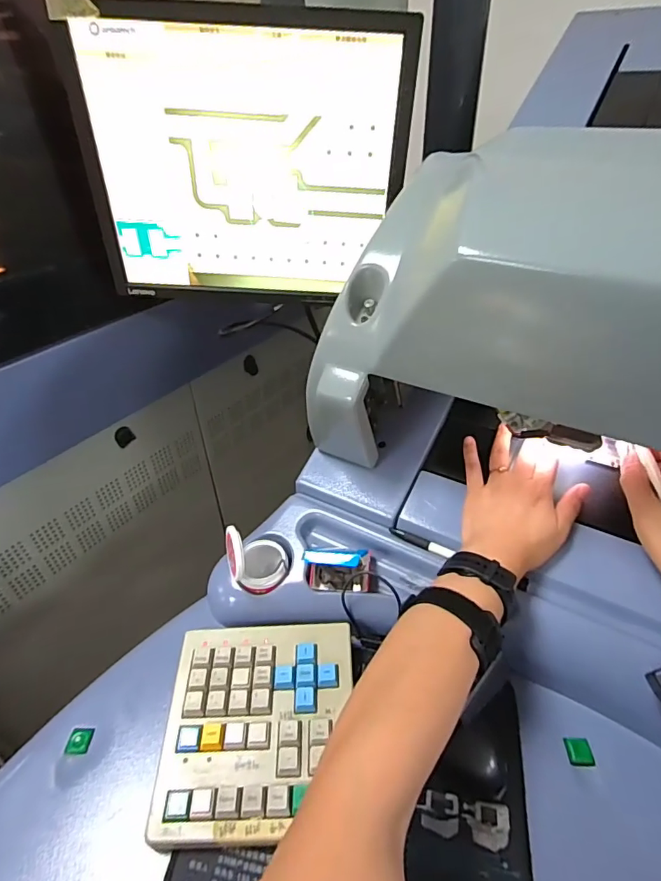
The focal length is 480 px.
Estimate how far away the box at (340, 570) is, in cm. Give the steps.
Edges: (305, 569), (375, 571)
Real span ≈ 7.0 cm
Apparent span = √((375 - 305)² + (571 - 569)²) = 70 px
Distance from the camera = focal length × real span / apparent span = 480 × 7.0 / 70 = 48.0 cm
